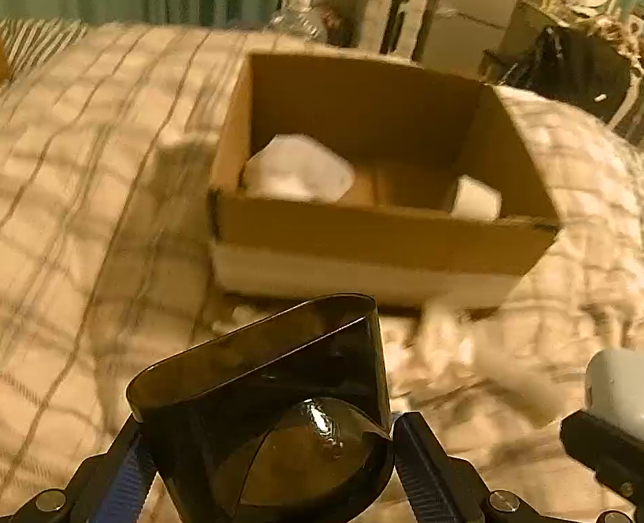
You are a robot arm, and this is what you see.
Tell me how far into the scene point (588,295) sits, measured from the camera.
Answer:
343 mm
Tell me how far into the scene point (19,170) sits, measured from the camera.
Answer:
276 mm
Tell me how far into the scene point (53,219) sits, measured from the camera.
Answer:
273 mm
Tell me how far into the scene point (494,340) sits, measured from the camera.
Answer:
296 mm
